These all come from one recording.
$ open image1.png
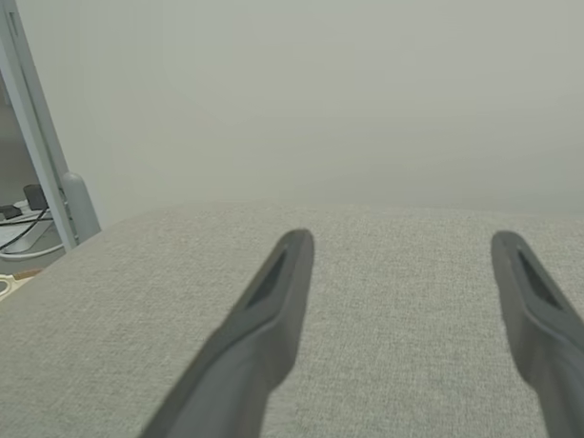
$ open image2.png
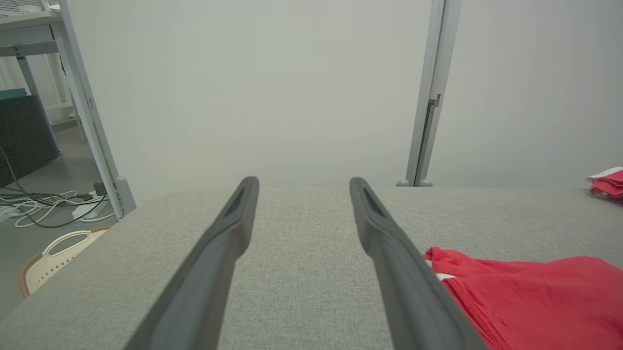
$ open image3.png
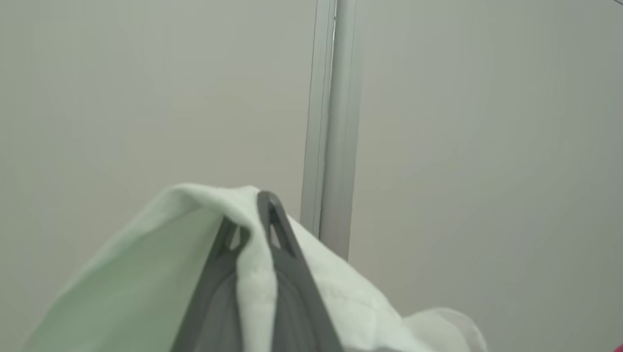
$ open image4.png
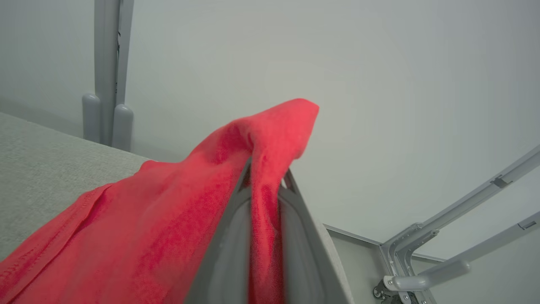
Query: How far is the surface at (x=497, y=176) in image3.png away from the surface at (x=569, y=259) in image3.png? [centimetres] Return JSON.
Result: {"estimate_cm": 23.8}
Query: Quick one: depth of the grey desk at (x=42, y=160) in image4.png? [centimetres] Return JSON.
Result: {"estimate_cm": 19.6}
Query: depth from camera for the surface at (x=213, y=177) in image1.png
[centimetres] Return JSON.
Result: {"estimate_cm": 88.0}
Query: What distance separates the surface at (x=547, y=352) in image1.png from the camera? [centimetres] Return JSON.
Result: {"estimate_cm": 6.8}
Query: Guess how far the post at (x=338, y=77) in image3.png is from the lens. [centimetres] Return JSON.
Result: {"estimate_cm": 43.6}
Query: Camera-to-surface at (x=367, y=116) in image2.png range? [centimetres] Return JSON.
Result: {"estimate_cm": 70.6}
